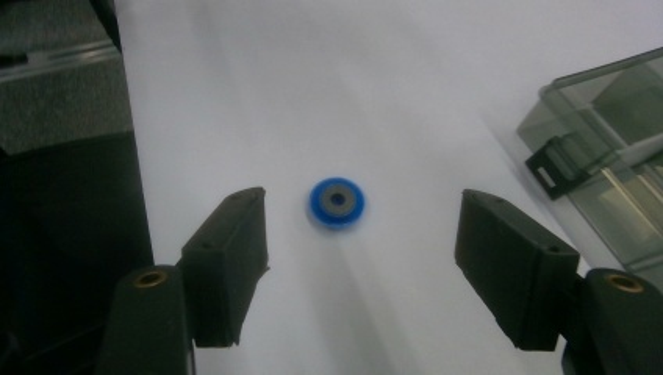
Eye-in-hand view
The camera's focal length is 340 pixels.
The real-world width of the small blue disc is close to 2.9 centimetres.
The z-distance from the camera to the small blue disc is 18.0 centimetres.
